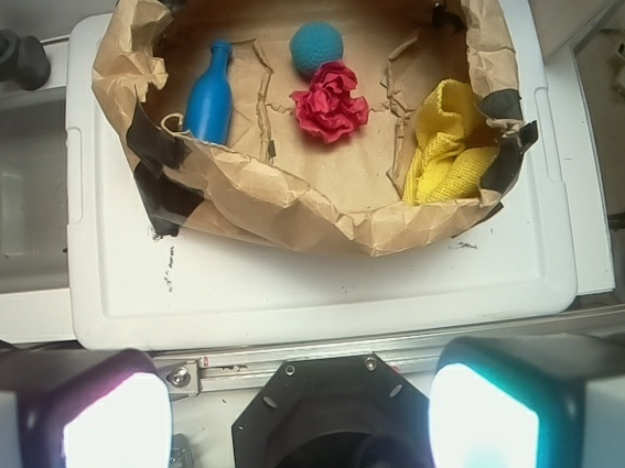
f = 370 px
<question>How distant is pixel column 45, row 241 from the cloth at column 446, row 141? No need to be exact.</question>
<answer>About 0.34 m.</answer>
<question>depth from camera for pixel column 84, row 117
No need to be exact.</question>
<answer>About 0.30 m.</answer>
<question>the depth at the cloth at column 446, row 141? No need to be exact.</question>
<answer>About 0.28 m.</answer>
<question>Where along the depth axis is pixel column 514, row 282, counting from the camera? No need to be exact.</question>
<answer>About 0.30 m.</answer>
<question>Estimate the distance between the camera and pixel column 139, row 285. No need to be exact.</question>
<answer>About 0.28 m.</answer>
<question>Tell me the distance between the camera and pixel column 493, row 322. No need to be exact.</question>
<answer>About 0.29 m.</answer>
